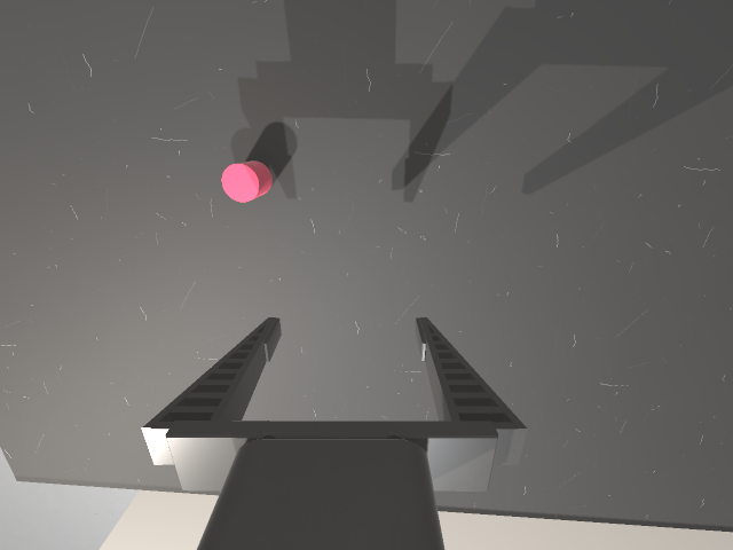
Give the range difference of point (178, 230) relative to the cylinder at (246, 180).
about 1.5 inches
Q: distance between point (504, 331) and the cylinder at (246, 180)?
about 8.0 inches
Point (699, 360) to point (639, 501), how far?
about 6.1 inches
i need the depth for point (668, 438)
about 11.1 inches
Along the viewing direction, how far away is point (485, 130)?
about 7.8 inches
